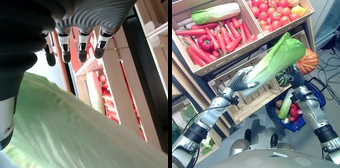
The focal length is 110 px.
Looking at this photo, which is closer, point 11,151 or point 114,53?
point 11,151

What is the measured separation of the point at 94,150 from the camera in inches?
3.98

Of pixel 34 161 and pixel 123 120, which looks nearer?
pixel 34 161

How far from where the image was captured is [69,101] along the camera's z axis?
0.11 meters

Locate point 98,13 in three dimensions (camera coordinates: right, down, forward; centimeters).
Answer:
(0.9, -4.5, 7.4)

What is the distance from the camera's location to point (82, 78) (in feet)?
2.60

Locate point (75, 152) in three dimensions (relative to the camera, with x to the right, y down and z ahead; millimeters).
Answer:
(-8, 63, 99)

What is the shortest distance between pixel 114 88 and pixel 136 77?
10.7 centimetres

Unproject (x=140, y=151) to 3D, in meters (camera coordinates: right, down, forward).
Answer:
(0.052, 0.063, 0.105)

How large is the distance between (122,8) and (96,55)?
0.11m

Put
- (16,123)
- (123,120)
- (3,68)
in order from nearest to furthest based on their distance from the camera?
(3,68)
(16,123)
(123,120)

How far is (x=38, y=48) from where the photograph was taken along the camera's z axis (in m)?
0.06

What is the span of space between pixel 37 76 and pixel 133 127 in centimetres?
39.8

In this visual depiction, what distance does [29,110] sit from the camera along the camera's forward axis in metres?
0.10

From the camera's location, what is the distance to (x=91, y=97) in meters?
0.72

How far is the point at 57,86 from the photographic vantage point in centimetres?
12.1

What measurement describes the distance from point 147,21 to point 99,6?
481 millimetres

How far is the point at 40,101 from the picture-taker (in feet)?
0.36

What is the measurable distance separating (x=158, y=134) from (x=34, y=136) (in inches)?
19.11

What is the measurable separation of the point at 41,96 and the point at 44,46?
60 millimetres

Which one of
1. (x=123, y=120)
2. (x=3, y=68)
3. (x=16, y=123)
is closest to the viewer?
(x=3, y=68)

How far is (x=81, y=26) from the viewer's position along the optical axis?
0.293 ft

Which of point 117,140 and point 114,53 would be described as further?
point 114,53
